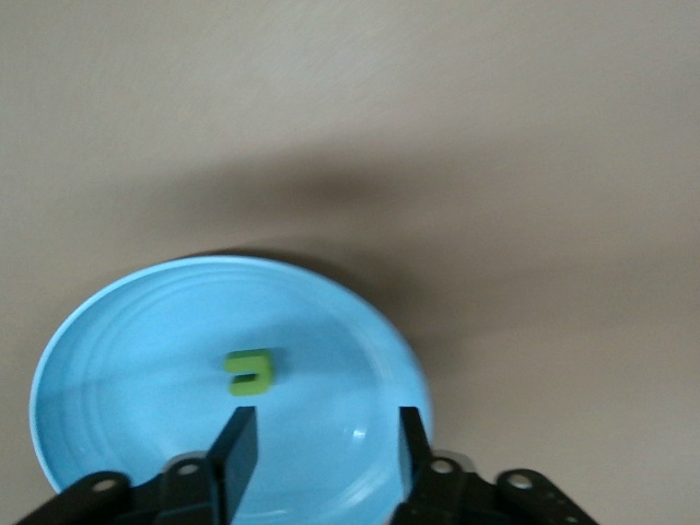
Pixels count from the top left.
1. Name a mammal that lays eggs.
The platypus is a mammal that lays eggs.
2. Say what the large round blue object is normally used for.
It is normally used for holding or serving food.
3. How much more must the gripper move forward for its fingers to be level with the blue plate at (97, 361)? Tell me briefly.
About 4.8 cm.
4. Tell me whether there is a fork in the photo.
no, there isn't
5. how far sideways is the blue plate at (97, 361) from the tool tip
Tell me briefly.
About 11.8 cm left.
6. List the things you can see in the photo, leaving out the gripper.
blue plate, small green object
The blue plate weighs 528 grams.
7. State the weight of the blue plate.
528 grams
